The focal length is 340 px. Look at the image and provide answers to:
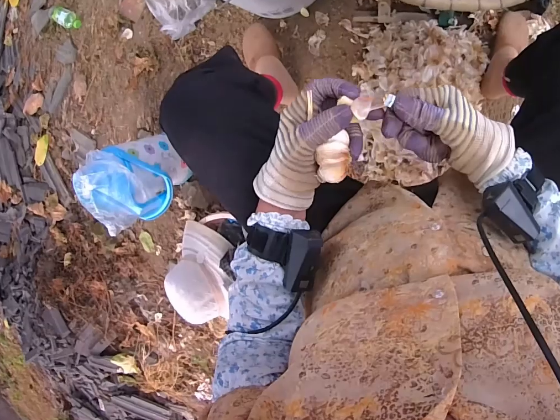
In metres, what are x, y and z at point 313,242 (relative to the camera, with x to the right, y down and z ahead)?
(0.034, 0.034, 0.354)

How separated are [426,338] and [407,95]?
226 mm

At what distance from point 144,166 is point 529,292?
2.697ft

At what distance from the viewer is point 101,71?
1.07m

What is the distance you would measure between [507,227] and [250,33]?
0.79 m

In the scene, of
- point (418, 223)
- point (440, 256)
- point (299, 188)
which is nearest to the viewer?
point (440, 256)

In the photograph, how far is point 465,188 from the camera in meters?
0.35

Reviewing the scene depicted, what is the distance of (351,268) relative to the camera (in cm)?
34.3

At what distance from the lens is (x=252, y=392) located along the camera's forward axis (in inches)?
11.41

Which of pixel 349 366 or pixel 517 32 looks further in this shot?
pixel 517 32

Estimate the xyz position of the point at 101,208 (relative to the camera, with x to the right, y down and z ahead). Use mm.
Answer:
(-430, 9, 734)

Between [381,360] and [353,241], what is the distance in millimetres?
161

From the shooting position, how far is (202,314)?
908 millimetres

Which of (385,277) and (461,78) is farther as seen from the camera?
(461,78)

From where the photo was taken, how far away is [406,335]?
0.24 meters

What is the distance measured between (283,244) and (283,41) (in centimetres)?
65.1

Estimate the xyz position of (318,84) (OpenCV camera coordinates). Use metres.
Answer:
(0.037, -0.129, 0.332)

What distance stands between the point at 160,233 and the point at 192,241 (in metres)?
0.27

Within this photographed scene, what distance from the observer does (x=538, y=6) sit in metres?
0.35

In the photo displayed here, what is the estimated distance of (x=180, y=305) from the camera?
2.949 feet

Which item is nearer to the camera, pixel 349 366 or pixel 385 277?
pixel 349 366

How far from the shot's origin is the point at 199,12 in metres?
0.83

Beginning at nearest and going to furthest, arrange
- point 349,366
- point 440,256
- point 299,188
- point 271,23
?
point 349,366 → point 440,256 → point 299,188 → point 271,23
